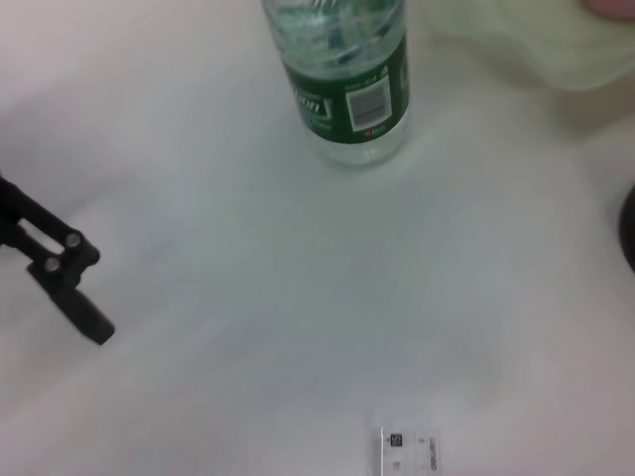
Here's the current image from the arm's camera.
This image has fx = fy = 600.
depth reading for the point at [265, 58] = 15 in
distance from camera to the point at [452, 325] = 11 in
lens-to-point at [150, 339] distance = 12 in
